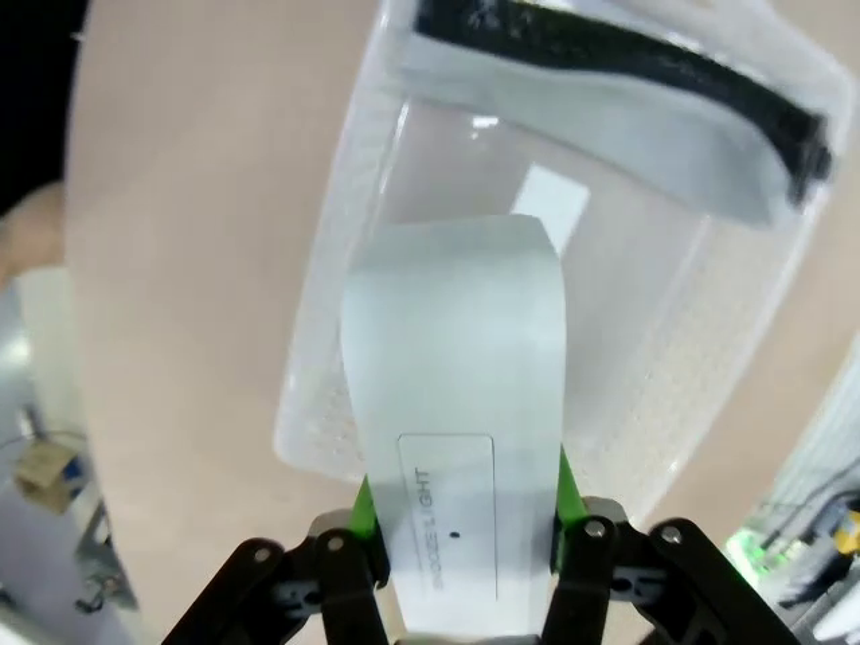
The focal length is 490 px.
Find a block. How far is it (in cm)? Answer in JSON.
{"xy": [454, 362], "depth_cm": 10.0}
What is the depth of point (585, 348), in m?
0.292
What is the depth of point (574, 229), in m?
0.262
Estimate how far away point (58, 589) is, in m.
2.045
